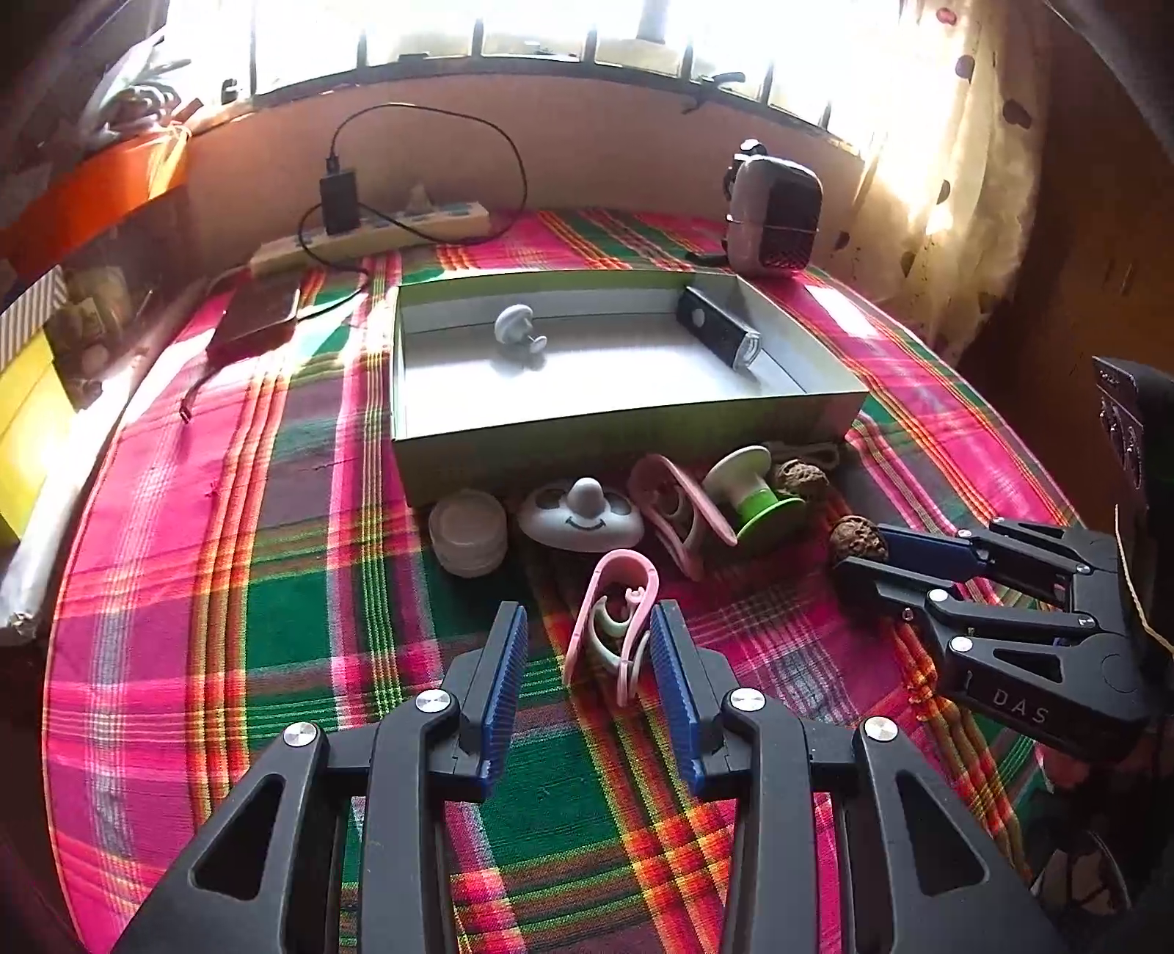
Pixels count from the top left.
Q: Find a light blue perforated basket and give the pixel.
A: This photo doesn't show any light blue perforated basket.
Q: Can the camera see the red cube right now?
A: nope
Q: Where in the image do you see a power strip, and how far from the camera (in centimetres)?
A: x=375, y=232, 35.3 centimeters
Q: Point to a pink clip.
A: x=617, y=617
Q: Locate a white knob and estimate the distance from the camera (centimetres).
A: x=516, y=327, 24.1 centimeters
